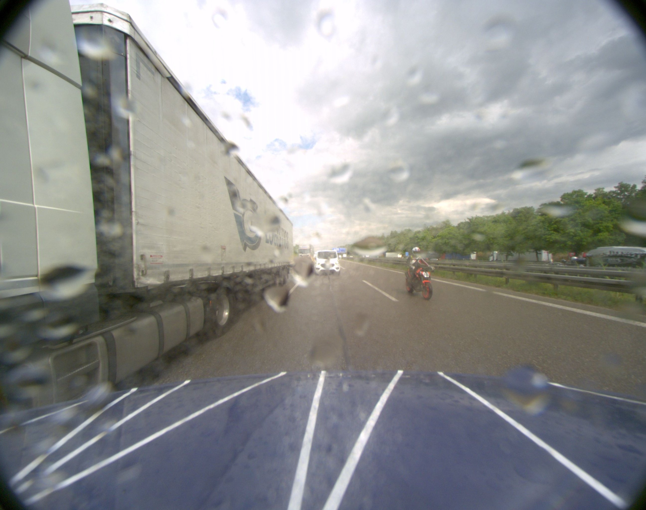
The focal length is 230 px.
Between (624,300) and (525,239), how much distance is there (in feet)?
161

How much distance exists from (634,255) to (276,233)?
19.9 m

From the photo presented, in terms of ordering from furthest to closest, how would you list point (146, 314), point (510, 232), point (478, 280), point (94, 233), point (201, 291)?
point (510, 232), point (478, 280), point (201, 291), point (146, 314), point (94, 233)

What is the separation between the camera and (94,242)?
2.08m

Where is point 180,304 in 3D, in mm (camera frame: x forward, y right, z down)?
(3981, -2529, 832)

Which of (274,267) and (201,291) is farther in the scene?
(274,267)

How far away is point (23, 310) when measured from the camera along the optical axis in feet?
4.93

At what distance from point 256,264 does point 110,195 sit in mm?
4697

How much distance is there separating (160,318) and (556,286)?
10582 mm

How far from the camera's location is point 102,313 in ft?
7.03

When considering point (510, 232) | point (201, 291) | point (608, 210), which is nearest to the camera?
point (201, 291)

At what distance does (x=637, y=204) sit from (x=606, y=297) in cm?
8673

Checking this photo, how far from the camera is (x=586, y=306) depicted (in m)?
6.18

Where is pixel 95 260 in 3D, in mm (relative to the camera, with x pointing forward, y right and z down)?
(2076, -2096, 25)

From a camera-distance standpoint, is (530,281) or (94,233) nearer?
(94,233)

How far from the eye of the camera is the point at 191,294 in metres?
4.13

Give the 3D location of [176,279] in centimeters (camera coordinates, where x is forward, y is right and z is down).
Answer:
(312, -203, 30)

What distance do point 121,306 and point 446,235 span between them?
7399 centimetres

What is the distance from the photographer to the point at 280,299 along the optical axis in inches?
342

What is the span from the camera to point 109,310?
2.13 metres

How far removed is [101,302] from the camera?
86.3 inches

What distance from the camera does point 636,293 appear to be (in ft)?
17.9

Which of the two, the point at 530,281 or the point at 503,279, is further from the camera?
the point at 503,279
